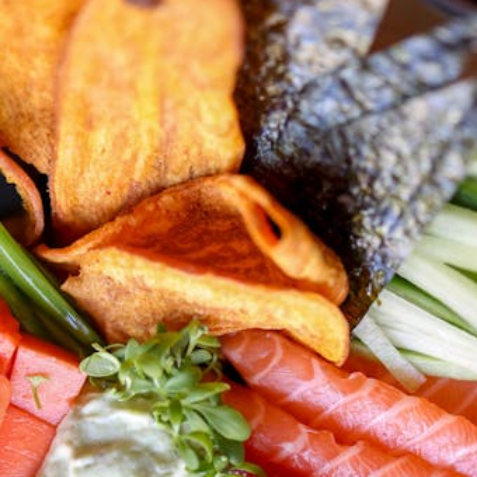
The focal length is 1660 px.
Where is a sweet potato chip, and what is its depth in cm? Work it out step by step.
Pixel: (209, 267)
Endpoints: (41, 250), (344, 281)
Size in pixels = √((344 − 41)² + (281 − 250)²) = 305 px
Physical size ≈ 6.2 cm
Depth = focal length × physical size / size in pixels = 1660 × 6.2 / 305 = 33.7 cm
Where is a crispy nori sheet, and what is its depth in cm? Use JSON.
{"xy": [385, 174], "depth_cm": 33.0}
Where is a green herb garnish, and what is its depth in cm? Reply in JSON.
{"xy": [183, 400], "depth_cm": 34.8}
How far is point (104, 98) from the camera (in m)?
0.319
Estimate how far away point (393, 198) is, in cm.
33.2
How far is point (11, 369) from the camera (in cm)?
35.6
